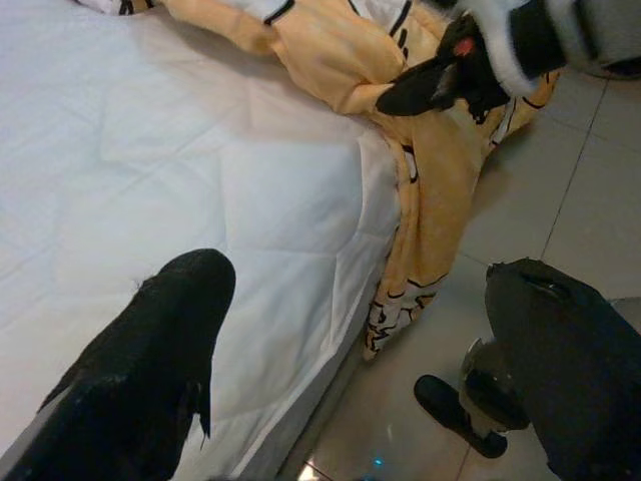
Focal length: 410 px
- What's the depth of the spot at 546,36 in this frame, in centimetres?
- Maybe 22.8 cm.
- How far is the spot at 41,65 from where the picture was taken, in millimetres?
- It's roughly 373 mm from the lens.
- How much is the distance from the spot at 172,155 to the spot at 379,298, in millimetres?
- Looks like 312 mm.
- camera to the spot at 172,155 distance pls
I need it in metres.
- 0.322 m.
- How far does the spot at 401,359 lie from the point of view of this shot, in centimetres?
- Approximately 86.1 cm.
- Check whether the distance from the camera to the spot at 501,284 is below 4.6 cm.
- No
